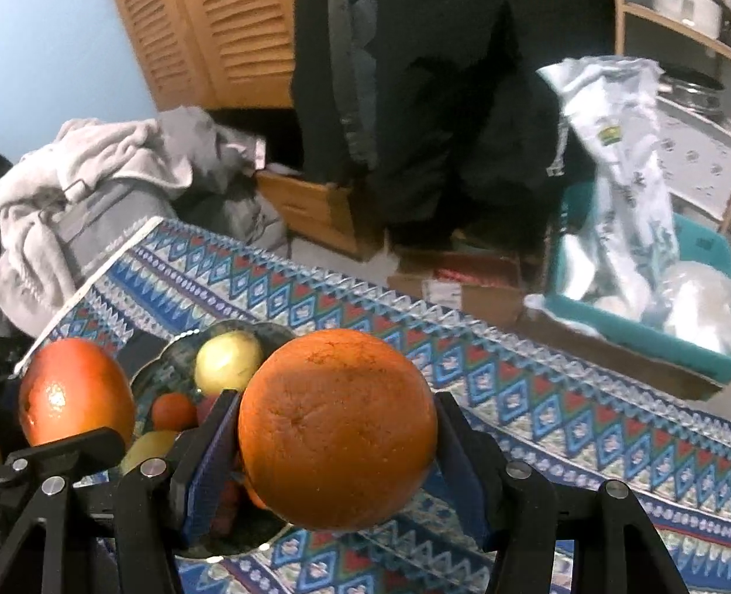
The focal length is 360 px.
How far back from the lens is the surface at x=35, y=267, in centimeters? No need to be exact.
about 39 cm
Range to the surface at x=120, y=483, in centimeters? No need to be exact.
about 6 cm
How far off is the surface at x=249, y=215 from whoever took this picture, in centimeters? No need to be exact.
about 91 cm
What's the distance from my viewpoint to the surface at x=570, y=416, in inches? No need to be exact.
about 11 in
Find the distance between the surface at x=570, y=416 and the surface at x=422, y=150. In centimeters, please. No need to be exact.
about 38 cm
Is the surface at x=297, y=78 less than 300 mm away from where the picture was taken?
nope
